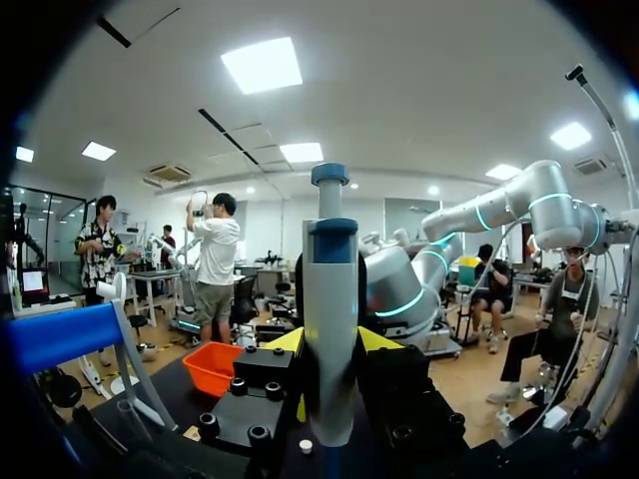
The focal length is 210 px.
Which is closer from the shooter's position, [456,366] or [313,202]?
[456,366]

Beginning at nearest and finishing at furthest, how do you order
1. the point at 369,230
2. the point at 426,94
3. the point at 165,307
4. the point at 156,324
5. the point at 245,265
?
1. the point at 426,94
2. the point at 156,324
3. the point at 165,307
4. the point at 245,265
5. the point at 369,230

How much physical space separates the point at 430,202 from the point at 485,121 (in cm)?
370.3

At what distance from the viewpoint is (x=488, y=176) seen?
324.8cm

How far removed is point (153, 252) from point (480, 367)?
164.24 inches

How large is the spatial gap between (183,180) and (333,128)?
334.9cm

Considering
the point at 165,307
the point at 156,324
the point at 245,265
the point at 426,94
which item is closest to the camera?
the point at 426,94

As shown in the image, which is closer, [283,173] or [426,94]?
[426,94]

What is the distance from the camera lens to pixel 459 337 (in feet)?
6.96

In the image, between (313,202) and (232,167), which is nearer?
(232,167)

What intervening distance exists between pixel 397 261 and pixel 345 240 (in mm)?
273

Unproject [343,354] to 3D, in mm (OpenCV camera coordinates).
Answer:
(6, 47, 86)

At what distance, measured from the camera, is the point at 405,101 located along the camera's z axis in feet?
5.54

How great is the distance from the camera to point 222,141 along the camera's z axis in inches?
94.23

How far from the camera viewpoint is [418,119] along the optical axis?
6.501ft

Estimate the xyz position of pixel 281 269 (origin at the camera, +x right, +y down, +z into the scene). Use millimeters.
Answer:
(-990, 418, 4275)

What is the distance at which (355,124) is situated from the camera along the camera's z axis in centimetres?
225.9

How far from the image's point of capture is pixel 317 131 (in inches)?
95.93

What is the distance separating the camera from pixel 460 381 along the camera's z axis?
1.33m

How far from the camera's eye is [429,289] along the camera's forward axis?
0.36 meters

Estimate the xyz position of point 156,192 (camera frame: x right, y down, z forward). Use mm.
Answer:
(-4222, -1407, 3752)

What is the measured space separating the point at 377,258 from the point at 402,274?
5.0cm

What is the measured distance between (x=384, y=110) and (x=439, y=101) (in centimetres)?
63.1
